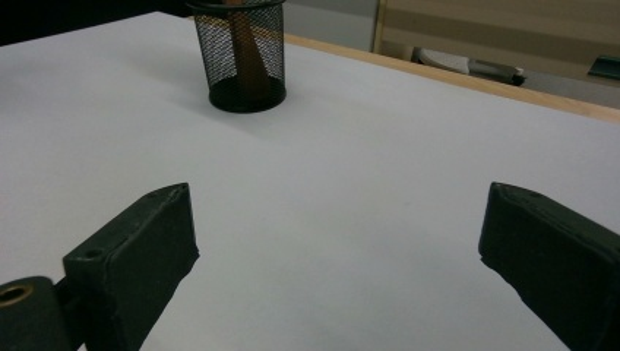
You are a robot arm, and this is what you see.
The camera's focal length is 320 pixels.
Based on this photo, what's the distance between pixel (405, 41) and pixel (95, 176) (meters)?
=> 1.437
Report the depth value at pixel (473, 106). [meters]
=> 0.338
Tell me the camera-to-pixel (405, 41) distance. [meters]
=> 1.409
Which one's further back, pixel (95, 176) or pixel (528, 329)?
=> pixel (95, 176)
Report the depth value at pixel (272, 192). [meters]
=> 0.231
